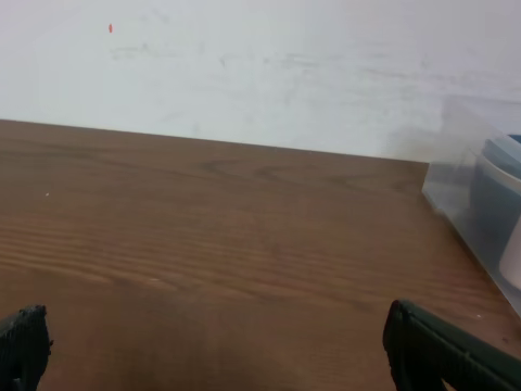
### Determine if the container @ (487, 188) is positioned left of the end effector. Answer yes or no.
No.

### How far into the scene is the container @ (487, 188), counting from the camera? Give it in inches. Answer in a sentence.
The container @ (487, 188) lies at roughly 15.4 in from the camera.

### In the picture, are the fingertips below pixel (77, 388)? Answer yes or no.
No.

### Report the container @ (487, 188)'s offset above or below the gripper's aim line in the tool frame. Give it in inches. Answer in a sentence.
The up/down move of the end effector in its own frame that lines it up with the container @ (487, 188) is 3.6 in down.

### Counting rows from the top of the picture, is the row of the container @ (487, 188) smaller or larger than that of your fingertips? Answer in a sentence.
The row number is smaller for the container @ (487, 188).

